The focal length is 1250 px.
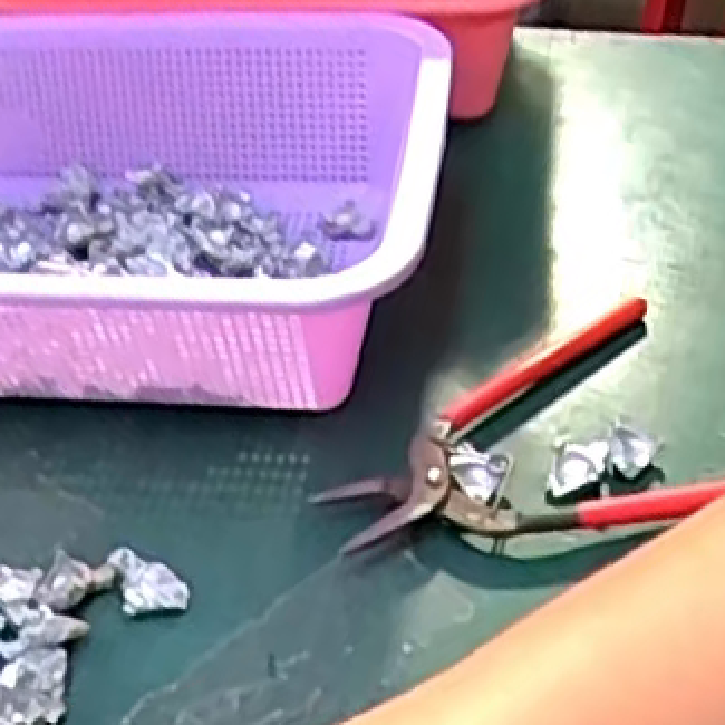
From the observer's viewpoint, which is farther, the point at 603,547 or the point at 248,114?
the point at 248,114

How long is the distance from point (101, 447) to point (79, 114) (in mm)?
171

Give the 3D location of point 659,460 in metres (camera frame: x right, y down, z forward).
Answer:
(0.093, 0.031, 0.400)

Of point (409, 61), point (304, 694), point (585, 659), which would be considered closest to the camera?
point (585, 659)

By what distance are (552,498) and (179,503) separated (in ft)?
0.385

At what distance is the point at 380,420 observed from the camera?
429mm

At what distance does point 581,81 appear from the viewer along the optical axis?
1.935 ft

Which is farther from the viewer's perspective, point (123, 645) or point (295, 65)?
point (295, 65)

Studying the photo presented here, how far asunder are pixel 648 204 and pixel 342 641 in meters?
0.244

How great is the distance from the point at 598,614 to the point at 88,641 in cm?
15.8

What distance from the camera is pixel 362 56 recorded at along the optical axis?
48.9 centimetres

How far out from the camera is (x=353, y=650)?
0.353 meters

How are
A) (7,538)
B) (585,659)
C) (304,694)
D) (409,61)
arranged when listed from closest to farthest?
(585,659)
(304,694)
(7,538)
(409,61)

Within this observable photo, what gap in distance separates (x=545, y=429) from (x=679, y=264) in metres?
0.111

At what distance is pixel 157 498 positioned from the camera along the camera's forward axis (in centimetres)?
40.4

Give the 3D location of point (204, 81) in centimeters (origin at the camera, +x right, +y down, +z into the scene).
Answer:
(-6.5, -11.5, 50.9)

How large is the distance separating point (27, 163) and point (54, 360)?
15.0 centimetres

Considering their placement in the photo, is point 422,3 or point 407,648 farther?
point 422,3

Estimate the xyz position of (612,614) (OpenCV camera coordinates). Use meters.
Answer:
(0.052, 0.053, 0.268)

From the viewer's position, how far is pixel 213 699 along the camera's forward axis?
344mm

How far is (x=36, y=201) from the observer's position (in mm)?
527

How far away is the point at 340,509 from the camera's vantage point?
388 millimetres

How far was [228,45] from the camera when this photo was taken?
0.500 m
